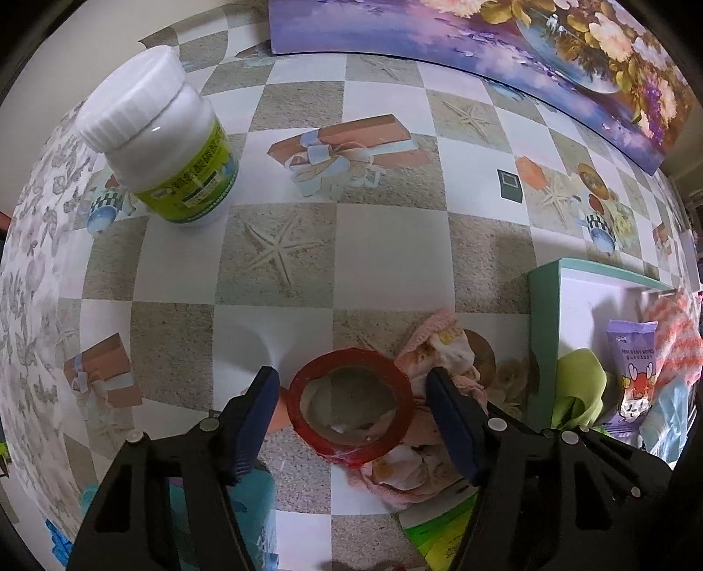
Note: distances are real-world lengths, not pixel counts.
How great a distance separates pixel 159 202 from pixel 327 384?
127mm

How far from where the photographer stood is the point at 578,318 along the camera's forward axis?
0.142 meters

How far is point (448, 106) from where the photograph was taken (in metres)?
0.165

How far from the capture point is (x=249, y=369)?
13.4 cm

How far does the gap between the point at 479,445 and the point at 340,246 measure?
11.7cm

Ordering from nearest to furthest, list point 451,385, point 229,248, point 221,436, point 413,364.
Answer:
point 221,436, point 451,385, point 413,364, point 229,248

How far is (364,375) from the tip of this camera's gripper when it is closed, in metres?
0.010

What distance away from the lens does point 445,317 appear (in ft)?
0.429

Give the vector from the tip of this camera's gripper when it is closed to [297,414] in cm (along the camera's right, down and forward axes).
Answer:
(-2.4, 1.7, -1.6)

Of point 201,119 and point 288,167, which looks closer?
point 201,119

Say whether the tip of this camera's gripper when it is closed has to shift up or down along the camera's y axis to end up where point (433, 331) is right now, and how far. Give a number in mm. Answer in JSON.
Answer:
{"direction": "up", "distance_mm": 20}

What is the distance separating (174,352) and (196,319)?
0.025 meters

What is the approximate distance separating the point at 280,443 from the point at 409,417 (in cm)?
7.2

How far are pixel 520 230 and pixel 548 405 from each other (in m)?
0.113

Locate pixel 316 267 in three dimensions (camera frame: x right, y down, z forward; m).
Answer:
(-0.018, -0.018, 0.143)

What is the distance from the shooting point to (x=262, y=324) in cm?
13.7

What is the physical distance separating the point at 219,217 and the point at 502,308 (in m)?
0.180

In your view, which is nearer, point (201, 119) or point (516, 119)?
point (201, 119)

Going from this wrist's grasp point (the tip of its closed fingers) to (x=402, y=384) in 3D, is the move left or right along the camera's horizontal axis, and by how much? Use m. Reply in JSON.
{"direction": "right", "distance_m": 0.023}

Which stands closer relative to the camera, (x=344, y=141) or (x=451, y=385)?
(x=451, y=385)

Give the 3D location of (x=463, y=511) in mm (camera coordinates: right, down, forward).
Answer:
(62, 114, 104)

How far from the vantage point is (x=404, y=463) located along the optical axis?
0.110m

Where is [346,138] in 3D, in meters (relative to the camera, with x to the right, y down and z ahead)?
(-0.003, -0.109, 0.156)

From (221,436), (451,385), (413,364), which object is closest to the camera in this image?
(221,436)

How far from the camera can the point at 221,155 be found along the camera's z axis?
11.0cm

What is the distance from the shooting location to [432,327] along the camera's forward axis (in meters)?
0.127

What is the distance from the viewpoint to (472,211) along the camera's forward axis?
0.152m
